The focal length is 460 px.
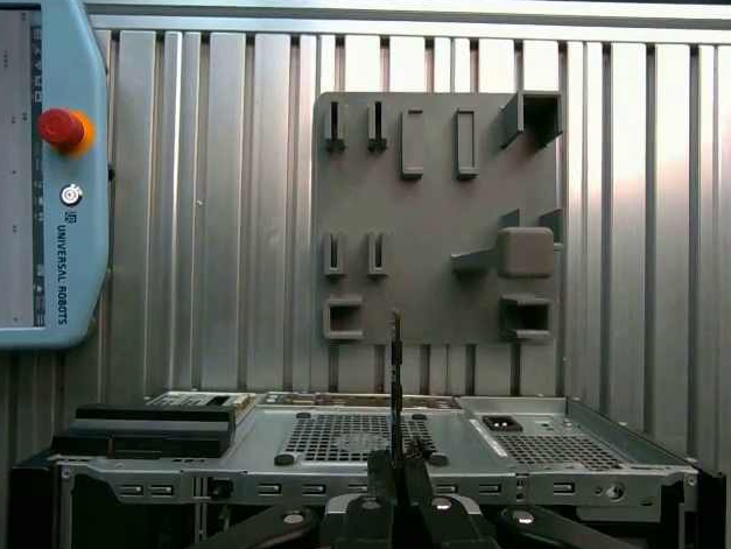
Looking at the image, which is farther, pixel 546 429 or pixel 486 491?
pixel 546 429

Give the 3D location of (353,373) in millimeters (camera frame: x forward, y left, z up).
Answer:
(398, 10, -85)

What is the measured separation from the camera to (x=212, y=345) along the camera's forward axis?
1.306 ft

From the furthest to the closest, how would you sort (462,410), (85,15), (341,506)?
(85,15), (462,410), (341,506)

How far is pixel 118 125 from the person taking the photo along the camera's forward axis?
40.1 centimetres

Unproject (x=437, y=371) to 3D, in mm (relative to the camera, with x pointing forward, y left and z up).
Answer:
(398, -62, -83)

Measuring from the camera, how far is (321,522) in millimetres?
106

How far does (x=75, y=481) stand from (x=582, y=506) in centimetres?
25.9

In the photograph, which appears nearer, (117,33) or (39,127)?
(39,127)

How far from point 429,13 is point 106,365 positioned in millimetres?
421

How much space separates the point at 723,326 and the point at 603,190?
0.160 meters

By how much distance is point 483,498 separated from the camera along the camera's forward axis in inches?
8.95

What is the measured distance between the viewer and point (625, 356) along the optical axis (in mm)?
400

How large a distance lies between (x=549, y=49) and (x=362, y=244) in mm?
242

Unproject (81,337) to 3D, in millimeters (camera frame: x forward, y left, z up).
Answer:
(368, 229, -51)

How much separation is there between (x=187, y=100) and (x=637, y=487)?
429 millimetres

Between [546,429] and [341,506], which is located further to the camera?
[546,429]

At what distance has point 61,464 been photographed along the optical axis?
0.759 feet

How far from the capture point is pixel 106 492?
22.9 cm

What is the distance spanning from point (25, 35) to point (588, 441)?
0.536 m

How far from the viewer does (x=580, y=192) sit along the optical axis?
0.405 meters

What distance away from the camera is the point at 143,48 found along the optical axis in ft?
1.323

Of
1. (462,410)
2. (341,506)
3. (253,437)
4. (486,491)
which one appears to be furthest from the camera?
(462,410)
